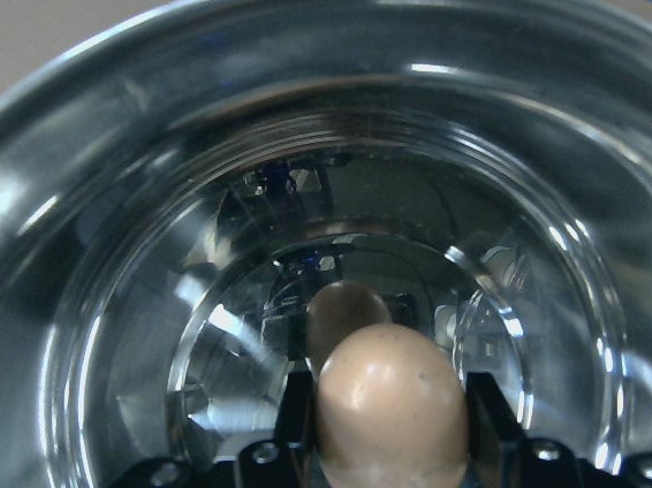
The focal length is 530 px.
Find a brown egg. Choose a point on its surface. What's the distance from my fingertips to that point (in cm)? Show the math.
Where the fingertips would meet: at (388, 404), depth ≈ 16.0 cm
Brown egg: at (346, 306), depth ≈ 17.3 cm
Ahead = object depth - fingertip depth = 17.3 - 16.0 = 1.3 cm
Right of the fingertips ≈ -1.3 cm
Down from the fingertips ≈ -2.7 cm
Straight-line distance = sqrt(ahead^2 + right^2 + down^2) = sqrt(1.3^2 + (-1.3)^2 + (-2.7)^2) = 3.3 cm
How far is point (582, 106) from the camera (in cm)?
12.1
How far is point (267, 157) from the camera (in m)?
0.153
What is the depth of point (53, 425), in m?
0.139
